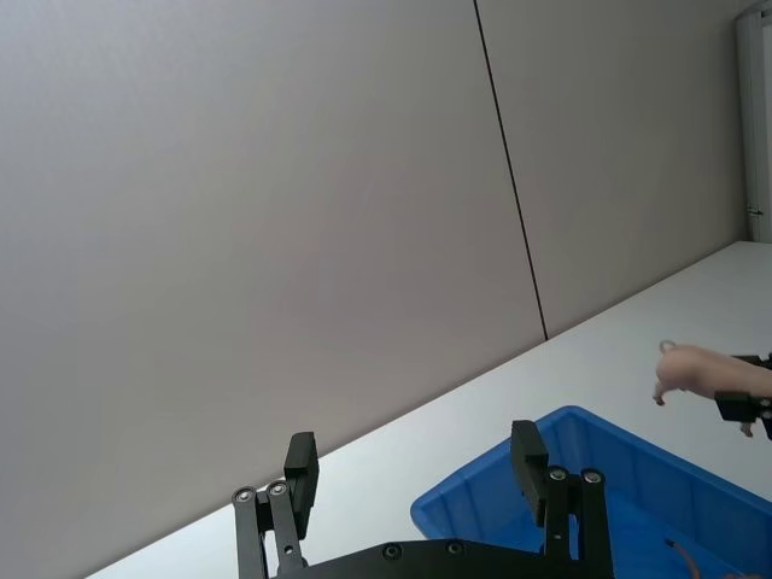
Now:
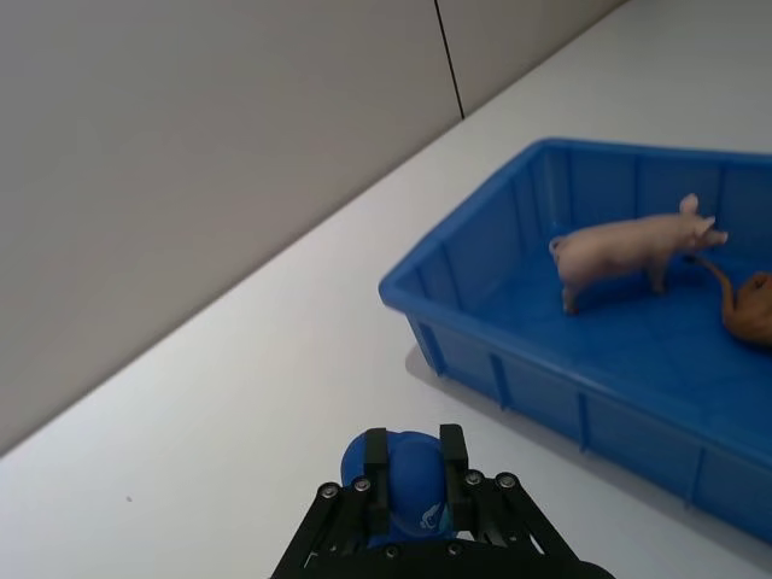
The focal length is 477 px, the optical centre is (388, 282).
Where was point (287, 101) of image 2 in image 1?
[396, 322]
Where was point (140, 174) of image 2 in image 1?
[283, 365]
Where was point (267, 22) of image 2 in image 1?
[391, 270]
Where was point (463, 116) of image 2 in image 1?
[547, 337]
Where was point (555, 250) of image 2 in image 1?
hidden
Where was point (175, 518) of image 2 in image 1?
out of view
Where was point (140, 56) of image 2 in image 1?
[302, 291]
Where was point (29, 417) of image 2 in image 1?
[169, 521]
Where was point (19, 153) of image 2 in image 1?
[217, 347]
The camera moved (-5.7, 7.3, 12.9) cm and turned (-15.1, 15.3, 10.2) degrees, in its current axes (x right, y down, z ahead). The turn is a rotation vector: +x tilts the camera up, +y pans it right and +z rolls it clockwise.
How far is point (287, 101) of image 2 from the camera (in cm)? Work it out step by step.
Same point in image 1: (396, 322)
Lens distortion: small
Corrected for the turn = (396, 322) rotated by (15.1, -15.3, -10.2) degrees = (261, 204)
Parallax in y = 204 - 101 = 103 px
Pixels from centre = 204 - 282 = -78 px
Depth = (focal length * move down - pixels from centre * move ahead) / parallax = (477 * 7.3 - (-78) * 12.9) / 103 = (3482.1 - (-1006.2)) / 103 = 4488.3 / 103 = 43.6 cm
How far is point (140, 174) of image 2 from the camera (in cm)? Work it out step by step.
Same point in image 1: (283, 365)
Lens distortion: small
Corrected for the turn = (283, 365) rotated by (15.1, -15.3, -10.2) degrees = (148, 271)
Parallax in y = 271 - 174 = 97 px
Pixels from centre = 271 - 282 = -11 px
Depth = (focal length * move down - pixels from centre * move ahead) / parallax = (477 * 7.3 - (-11) * 12.9) / 97 = (3482.1 - (-141.9)) / 97 = 3624 / 97 = 37.4 cm
